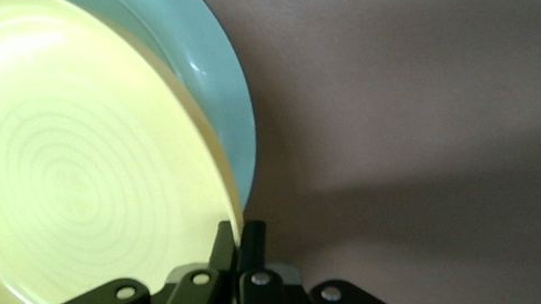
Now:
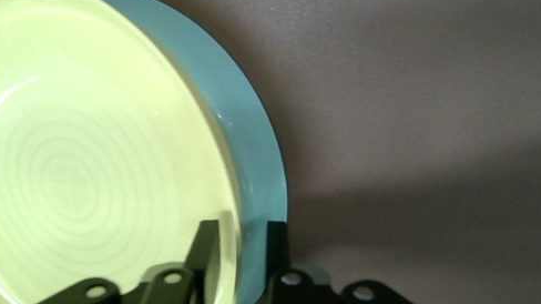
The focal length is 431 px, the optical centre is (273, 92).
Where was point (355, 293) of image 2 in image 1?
on the gripper
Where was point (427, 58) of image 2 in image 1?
out of view
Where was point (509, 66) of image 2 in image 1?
out of view
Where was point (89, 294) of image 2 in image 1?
on the gripper
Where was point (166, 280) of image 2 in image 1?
on the gripper
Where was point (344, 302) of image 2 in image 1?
on the gripper
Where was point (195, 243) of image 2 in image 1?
on the gripper
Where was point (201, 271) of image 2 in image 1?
on the gripper
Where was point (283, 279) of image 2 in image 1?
on the gripper
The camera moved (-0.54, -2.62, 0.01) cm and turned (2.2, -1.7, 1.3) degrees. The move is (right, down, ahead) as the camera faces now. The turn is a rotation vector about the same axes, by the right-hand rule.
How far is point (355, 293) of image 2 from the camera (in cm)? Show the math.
Same point in image 1: it moves with the camera, so can't triangulate
Estimated depth ≈ 11.1 cm
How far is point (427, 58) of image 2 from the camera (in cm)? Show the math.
Same point in image 1: out of view, so can't triangulate
Estimated depth ≈ 15.1 cm
